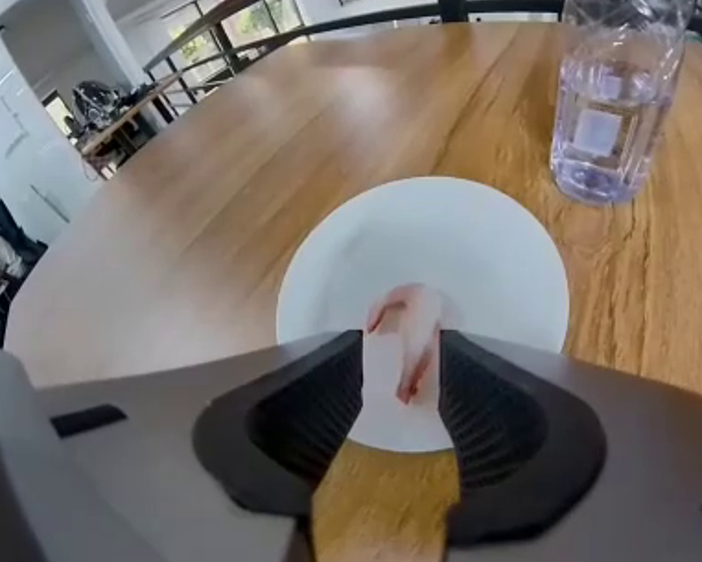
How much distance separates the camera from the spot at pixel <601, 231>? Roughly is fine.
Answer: About 0.12 meters
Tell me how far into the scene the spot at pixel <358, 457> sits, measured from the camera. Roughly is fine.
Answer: About 0.14 meters
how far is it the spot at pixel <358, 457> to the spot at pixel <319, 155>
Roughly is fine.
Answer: About 0.25 meters
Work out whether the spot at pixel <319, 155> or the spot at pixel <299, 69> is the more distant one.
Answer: The spot at pixel <299, 69>
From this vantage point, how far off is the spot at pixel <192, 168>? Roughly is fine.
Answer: About 0.37 meters
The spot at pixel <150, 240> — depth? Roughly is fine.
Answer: About 0.31 meters
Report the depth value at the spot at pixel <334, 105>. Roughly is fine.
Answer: About 0.31 meters
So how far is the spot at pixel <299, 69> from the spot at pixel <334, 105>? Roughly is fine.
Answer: About 0.24 meters
